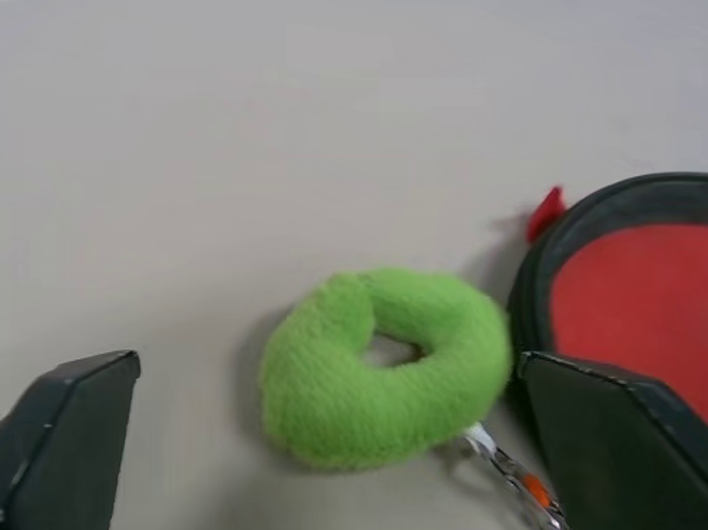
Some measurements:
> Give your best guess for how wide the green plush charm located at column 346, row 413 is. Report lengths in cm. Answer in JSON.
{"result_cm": 6.6}
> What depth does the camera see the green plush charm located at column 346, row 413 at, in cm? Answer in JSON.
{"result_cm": 13.7}
